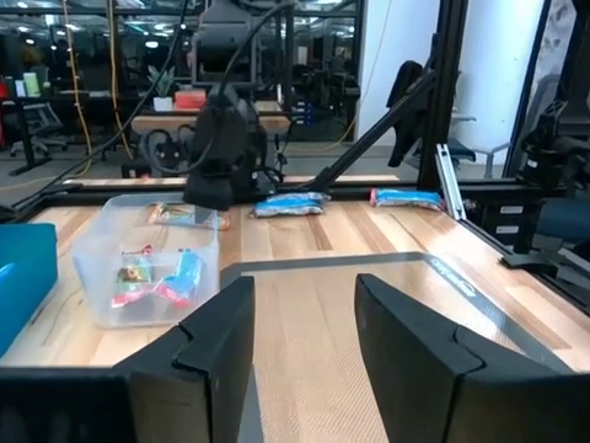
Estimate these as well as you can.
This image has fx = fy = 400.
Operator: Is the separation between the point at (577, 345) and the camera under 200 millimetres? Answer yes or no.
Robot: No.
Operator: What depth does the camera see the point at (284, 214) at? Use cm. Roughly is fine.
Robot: 69 centimetres.
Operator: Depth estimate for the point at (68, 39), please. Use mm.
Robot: 3551 millimetres.
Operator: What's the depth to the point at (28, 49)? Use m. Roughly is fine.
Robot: 3.58 metres.
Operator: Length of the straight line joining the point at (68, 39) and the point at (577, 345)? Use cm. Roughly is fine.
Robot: 434 centimetres.
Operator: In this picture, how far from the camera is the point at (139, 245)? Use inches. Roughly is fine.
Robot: 22 inches.
